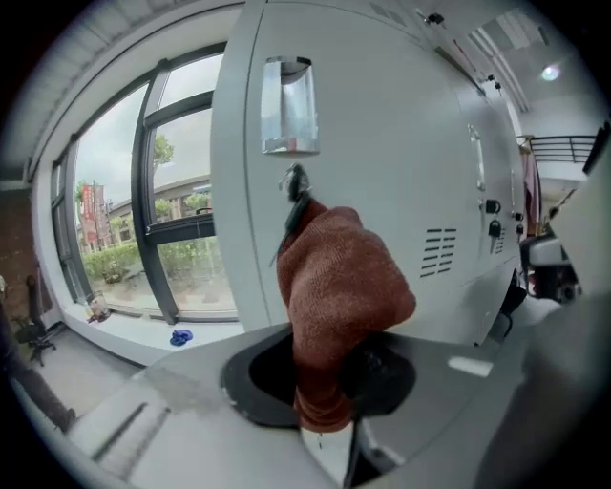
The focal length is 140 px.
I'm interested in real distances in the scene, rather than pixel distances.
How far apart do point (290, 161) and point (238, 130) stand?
0.05m

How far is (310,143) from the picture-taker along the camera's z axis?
0.320 feet

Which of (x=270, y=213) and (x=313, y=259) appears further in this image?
(x=270, y=213)

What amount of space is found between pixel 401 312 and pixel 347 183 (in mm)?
99

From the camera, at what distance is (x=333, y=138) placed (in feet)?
0.32

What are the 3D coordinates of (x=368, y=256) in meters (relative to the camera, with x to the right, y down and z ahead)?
(0.031, 0.005, 0.072)

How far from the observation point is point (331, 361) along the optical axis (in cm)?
6.3

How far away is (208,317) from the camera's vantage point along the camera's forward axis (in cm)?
86.3

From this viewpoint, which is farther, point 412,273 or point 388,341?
point 412,273

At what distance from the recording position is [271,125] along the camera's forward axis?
89 mm

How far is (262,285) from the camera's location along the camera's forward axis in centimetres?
12.0

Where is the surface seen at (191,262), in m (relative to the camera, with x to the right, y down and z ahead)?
(-0.964, 0.122, 0.987)

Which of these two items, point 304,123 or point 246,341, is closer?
point 246,341

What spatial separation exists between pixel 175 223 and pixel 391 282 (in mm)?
1109

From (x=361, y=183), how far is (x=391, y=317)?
0.334ft

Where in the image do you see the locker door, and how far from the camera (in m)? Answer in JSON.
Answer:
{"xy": [382, 142], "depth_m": 0.105}

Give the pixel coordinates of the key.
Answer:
[298,206]

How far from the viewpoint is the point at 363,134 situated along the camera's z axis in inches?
3.97

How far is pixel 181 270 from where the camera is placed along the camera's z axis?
3.289 feet

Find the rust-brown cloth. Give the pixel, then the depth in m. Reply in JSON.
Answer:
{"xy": [338, 287], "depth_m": 0.067}
